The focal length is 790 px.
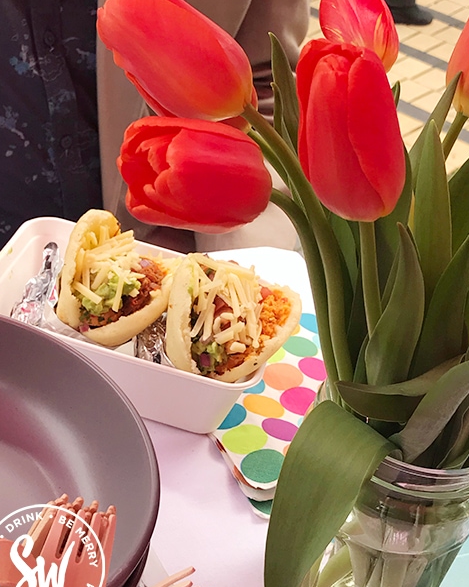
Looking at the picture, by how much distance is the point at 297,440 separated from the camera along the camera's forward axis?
0.38 m

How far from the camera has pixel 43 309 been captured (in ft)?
2.16

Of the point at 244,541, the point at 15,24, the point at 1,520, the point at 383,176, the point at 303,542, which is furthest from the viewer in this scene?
the point at 15,24

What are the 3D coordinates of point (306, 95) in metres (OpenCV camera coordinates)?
(0.03, -0.07, 0.29)

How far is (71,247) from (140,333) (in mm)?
89

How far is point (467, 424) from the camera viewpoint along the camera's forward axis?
399mm

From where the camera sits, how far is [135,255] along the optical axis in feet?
2.16

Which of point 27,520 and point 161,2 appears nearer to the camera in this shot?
point 161,2

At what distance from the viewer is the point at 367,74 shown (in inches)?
10.9

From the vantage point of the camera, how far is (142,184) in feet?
1.02

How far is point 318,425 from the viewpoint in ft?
1.26

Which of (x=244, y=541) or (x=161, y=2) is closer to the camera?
(x=161, y=2)

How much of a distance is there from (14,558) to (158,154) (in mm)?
167

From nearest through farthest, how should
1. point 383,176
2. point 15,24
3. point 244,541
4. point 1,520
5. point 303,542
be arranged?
point 383,176 → point 303,542 → point 1,520 → point 244,541 → point 15,24

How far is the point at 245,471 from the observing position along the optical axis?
61 cm

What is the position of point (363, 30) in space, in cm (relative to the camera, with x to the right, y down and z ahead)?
(6, -13, 39)

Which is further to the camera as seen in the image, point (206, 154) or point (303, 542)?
point (303, 542)

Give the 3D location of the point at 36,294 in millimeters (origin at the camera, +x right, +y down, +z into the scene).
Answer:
(-170, 1, 680)

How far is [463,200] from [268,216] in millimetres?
675

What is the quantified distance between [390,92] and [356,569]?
0.95ft

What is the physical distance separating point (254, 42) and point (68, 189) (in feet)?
1.10

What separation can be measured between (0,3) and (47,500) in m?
0.67

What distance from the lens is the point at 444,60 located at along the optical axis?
9.63 ft
